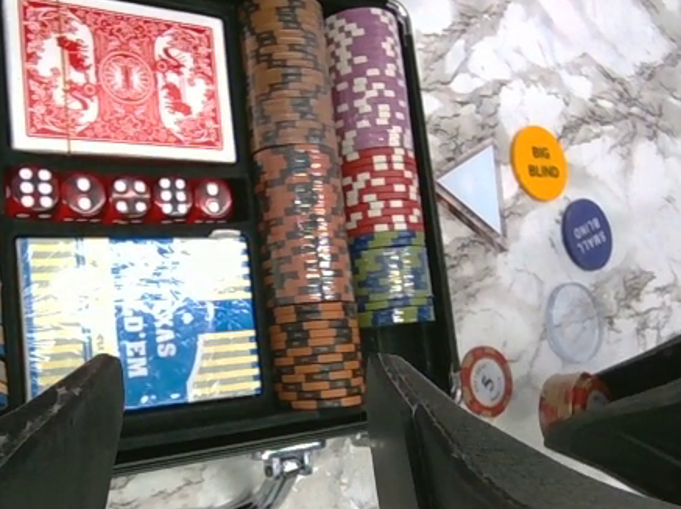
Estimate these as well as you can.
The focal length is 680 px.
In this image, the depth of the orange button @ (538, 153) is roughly 426 millimetres.
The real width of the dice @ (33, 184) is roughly 17 millimetres.
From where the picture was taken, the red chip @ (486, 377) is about 376 millimetres away.
